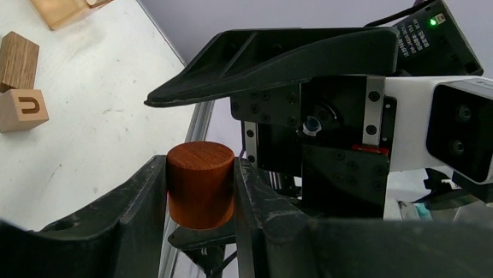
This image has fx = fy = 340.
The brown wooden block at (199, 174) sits 13 cm from the camera.
